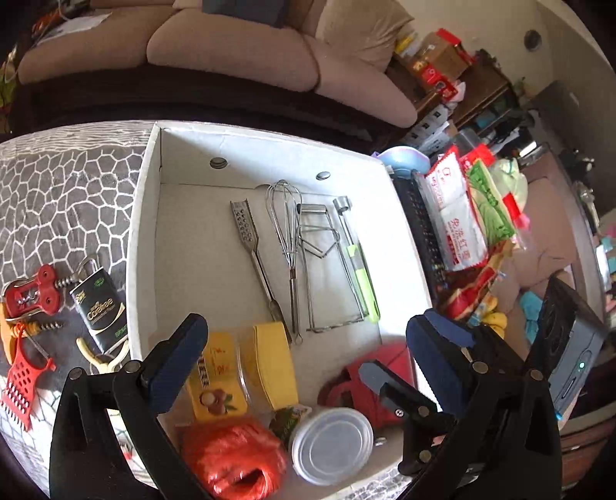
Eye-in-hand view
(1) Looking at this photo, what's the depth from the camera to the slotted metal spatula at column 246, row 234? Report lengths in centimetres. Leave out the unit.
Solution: 29.4
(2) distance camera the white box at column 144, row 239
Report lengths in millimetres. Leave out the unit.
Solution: 169
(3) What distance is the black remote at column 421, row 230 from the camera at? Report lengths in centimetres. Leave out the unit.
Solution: 30.4
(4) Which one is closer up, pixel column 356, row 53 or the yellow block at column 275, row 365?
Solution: yellow block at column 275, row 365
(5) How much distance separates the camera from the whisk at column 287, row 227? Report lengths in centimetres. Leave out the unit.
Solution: 32.6
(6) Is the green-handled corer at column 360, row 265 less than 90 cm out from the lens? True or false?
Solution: True
